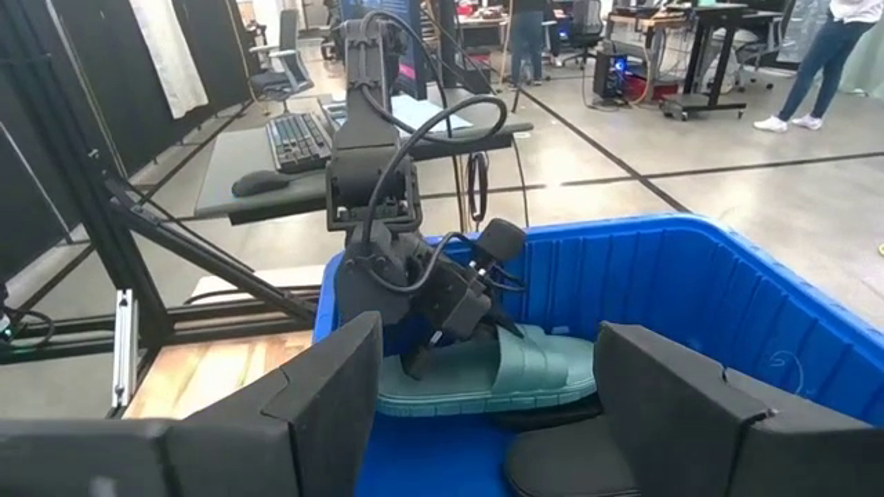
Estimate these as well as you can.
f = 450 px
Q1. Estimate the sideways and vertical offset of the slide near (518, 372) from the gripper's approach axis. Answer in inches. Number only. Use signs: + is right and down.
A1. [2.6, 8.8]

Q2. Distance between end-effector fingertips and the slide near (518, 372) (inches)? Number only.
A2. 14.7

